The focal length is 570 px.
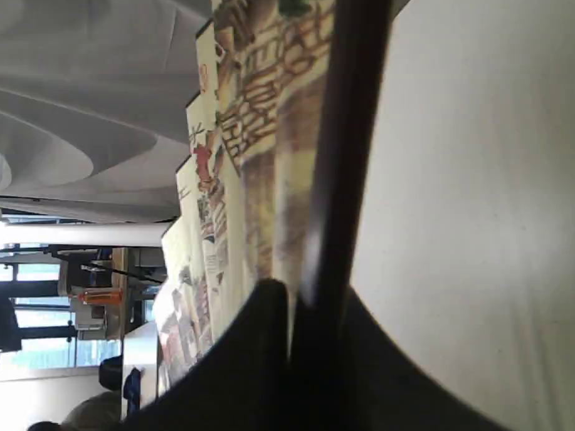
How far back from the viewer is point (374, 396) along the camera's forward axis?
7.4 centimetres

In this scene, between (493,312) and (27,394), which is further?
(27,394)

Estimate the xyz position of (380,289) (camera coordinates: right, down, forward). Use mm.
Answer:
(76, 60, 466)

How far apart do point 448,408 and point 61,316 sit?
5.059 metres

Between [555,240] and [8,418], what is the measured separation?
158.29 inches

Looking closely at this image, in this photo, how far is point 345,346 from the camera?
93mm

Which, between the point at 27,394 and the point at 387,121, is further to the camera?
the point at 27,394

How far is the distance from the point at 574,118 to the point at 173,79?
1.938 metres

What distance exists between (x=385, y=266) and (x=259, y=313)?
0.370 m

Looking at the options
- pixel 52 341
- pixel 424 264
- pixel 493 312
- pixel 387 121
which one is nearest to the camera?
pixel 493 312

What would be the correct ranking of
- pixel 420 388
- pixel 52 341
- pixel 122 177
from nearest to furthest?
pixel 420 388 → pixel 122 177 → pixel 52 341

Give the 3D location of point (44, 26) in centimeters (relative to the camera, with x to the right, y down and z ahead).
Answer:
(-74.7, -58.4, 177.2)

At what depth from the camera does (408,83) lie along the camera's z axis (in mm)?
430

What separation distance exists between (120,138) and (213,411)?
2.563 meters

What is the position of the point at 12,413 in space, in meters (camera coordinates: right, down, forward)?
(-1.693, 1.215, 3.666)

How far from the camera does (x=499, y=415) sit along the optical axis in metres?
0.337

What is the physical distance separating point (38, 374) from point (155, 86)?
2.483 meters

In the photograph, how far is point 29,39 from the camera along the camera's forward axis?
184.5 cm

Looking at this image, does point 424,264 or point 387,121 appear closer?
point 424,264

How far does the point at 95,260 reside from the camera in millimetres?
3418

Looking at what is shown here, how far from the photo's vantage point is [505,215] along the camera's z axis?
0.327m

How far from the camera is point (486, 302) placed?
13.54 inches

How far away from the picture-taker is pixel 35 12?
1.707m
